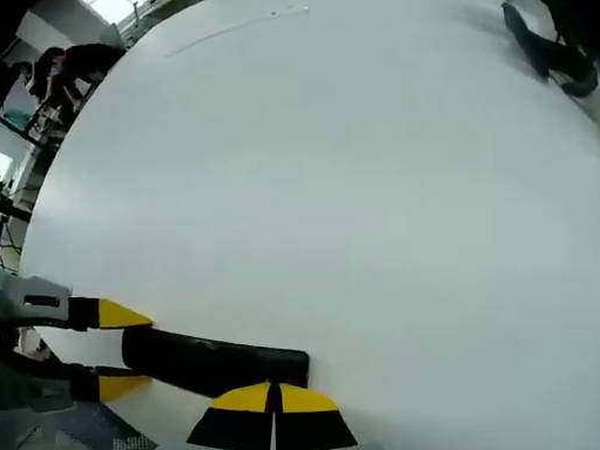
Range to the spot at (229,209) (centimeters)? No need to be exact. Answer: around 18 cm
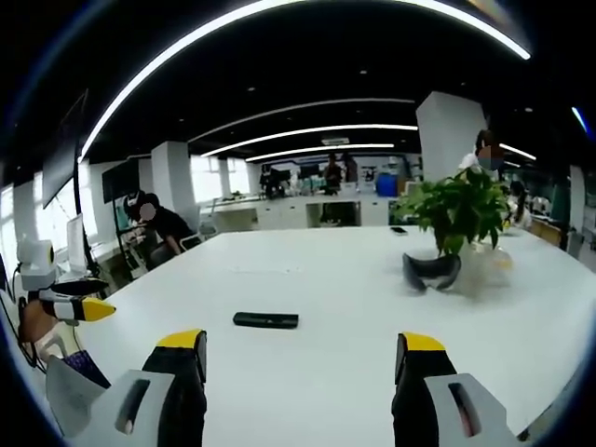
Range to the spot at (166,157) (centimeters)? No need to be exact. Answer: around 271 cm
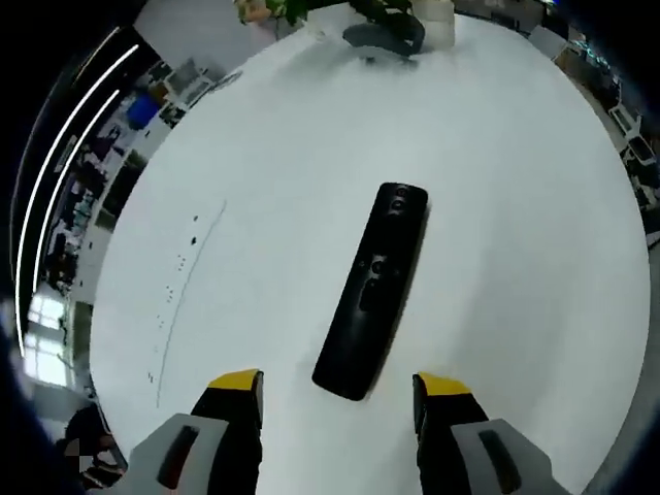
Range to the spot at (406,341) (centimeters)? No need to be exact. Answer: around 14 cm
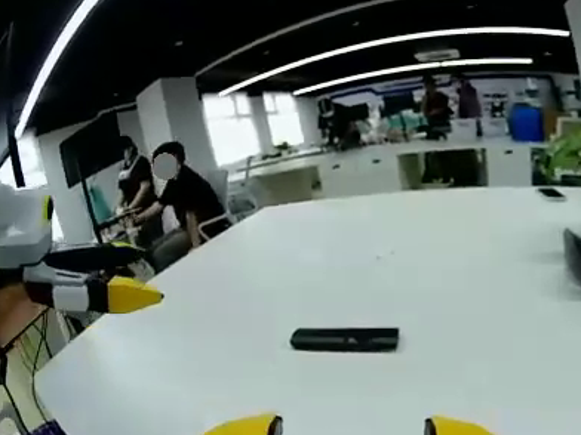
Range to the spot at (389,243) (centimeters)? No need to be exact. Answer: around 68 cm
